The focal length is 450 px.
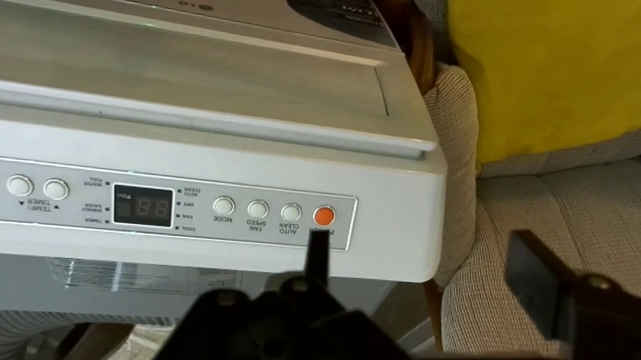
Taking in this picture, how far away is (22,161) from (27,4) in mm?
167

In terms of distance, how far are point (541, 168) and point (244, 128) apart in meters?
0.70

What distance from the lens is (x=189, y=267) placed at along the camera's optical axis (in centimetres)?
39.5

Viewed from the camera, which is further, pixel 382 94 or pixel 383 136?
pixel 382 94

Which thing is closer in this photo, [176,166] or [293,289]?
[293,289]

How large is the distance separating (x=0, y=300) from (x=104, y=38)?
9.99 inches

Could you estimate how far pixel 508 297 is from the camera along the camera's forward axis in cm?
69.2

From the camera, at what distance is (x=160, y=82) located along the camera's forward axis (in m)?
0.35

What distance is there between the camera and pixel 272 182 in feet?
1.14

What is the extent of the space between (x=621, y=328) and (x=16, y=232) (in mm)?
370

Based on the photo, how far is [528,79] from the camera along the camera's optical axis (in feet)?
2.06

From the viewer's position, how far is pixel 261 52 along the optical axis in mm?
429

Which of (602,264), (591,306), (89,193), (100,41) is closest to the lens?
(591,306)

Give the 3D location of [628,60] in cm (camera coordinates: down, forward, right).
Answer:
(-16.8, 62.2, 43.0)

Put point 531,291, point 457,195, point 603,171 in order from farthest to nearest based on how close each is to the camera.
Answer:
point 603,171, point 457,195, point 531,291

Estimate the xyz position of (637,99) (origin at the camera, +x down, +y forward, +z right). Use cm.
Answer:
(-12.6, 69.4, 49.6)

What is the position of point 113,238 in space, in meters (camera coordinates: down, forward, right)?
(0.044, 0.344, -0.155)

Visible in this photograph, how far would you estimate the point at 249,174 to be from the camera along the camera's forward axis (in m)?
0.34

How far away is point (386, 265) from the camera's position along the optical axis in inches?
15.15

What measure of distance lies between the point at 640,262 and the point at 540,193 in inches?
7.59

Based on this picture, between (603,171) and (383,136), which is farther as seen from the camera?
(603,171)

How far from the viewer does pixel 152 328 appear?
75.6cm

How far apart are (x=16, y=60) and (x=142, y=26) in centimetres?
11.7
